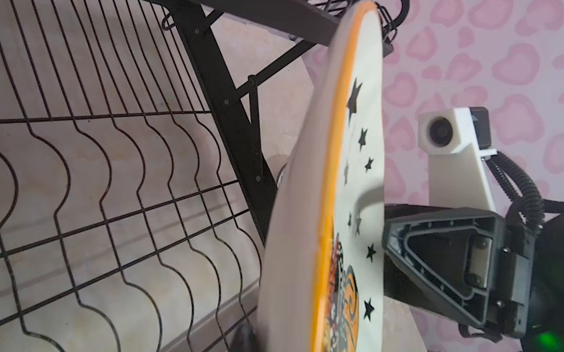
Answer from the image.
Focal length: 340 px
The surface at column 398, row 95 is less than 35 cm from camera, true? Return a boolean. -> false
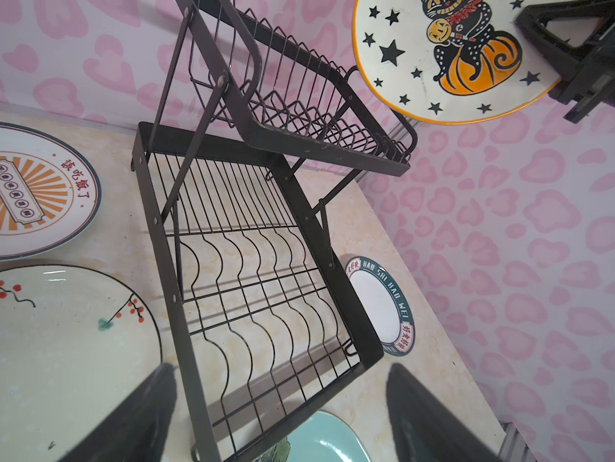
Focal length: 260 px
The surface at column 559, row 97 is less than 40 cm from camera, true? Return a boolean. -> true
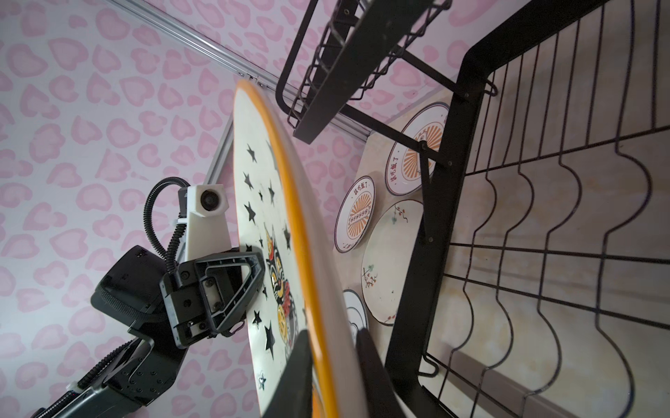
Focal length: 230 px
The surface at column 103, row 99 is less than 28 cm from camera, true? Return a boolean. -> false
